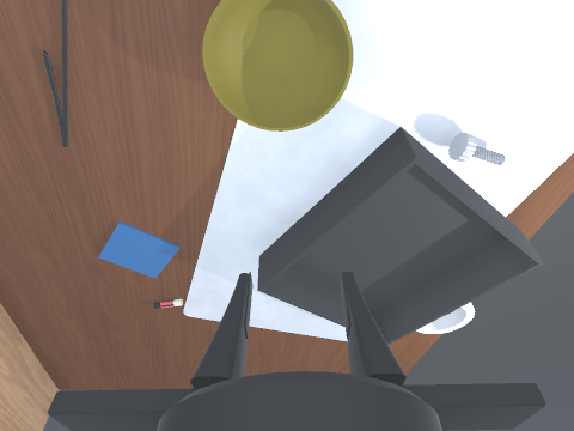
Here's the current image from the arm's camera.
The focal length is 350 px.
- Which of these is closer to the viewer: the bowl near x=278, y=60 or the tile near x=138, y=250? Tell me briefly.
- Looks like the bowl.
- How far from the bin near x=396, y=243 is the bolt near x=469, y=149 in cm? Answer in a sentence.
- The distance is about 16.9 cm.
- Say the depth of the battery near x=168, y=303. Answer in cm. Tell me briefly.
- Around 55.3 cm.
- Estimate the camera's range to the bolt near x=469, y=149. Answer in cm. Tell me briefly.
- About 34.4 cm from the camera.
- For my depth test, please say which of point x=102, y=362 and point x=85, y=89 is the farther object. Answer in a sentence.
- Point x=102, y=362 is the more distant one.
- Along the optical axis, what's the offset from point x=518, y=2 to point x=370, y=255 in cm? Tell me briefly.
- 20.8 cm.
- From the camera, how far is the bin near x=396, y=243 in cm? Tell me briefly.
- Roughly 47.3 cm.
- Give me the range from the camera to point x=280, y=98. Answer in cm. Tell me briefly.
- Roughly 32.4 cm.
